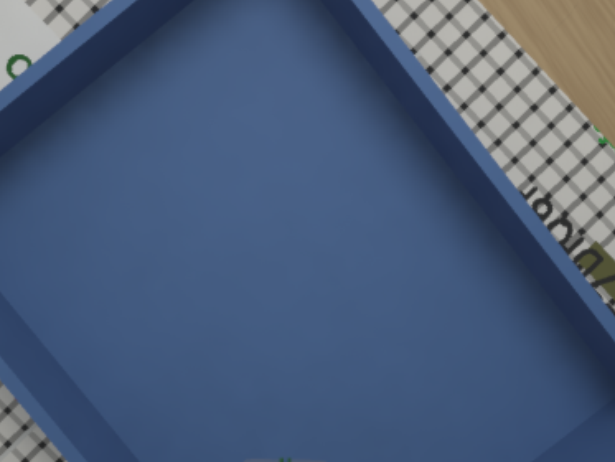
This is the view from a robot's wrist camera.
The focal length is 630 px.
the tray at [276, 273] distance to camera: 0.29 m
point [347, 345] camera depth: 0.30 m
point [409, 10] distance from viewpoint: 0.30 m
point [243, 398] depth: 0.29 m
